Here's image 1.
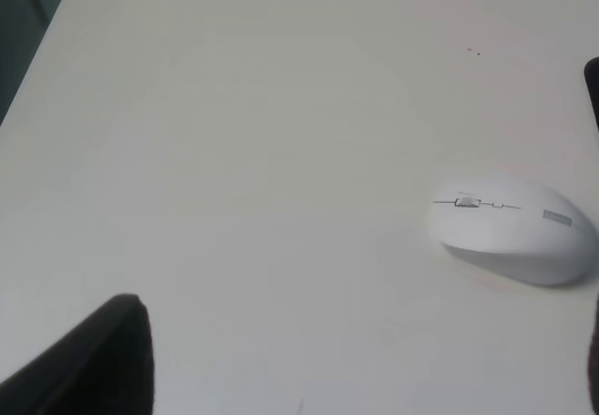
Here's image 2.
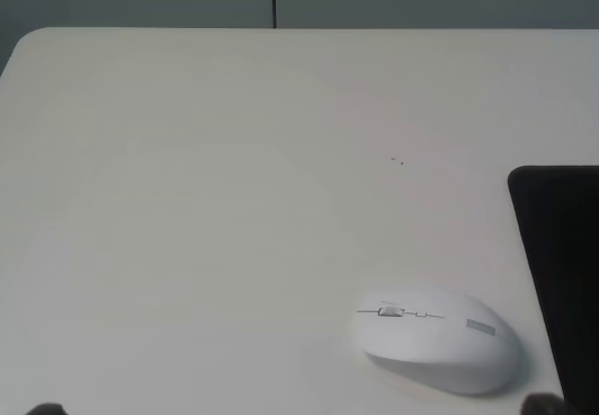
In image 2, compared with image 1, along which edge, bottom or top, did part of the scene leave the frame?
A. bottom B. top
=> A. bottom
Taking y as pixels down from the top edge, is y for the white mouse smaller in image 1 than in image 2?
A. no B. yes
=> B. yes
